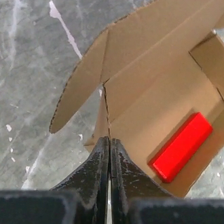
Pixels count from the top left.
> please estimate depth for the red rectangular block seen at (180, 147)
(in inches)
The camera is 12 in from the red rectangular block seen at (180, 147).
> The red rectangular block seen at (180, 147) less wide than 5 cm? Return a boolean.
true
